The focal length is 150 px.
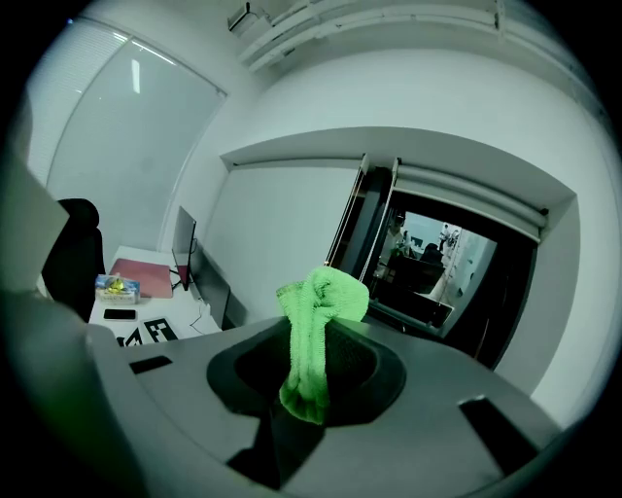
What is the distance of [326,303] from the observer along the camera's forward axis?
0.10m

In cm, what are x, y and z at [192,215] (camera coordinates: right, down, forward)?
(-109.6, -27.4, 113.6)

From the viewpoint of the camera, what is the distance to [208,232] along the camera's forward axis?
1229mm

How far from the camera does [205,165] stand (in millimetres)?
1087

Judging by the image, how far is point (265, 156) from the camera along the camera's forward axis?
35.66 inches

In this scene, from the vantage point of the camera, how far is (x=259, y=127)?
829mm

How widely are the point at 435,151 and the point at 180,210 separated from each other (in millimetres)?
1468

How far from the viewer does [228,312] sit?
0.88m

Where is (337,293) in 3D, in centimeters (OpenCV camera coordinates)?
(1.8, 3.3, 9.8)

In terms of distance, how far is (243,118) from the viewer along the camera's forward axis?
1.14 metres

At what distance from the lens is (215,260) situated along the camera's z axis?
1074 millimetres

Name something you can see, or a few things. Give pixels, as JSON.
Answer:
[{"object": "cloth", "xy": [327, 296]}]

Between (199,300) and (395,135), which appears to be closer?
(395,135)

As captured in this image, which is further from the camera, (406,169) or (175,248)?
(175,248)

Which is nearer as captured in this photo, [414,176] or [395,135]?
[395,135]

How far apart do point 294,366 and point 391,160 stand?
0.72 meters

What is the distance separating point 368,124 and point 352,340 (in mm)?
624

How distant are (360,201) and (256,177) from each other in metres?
0.76
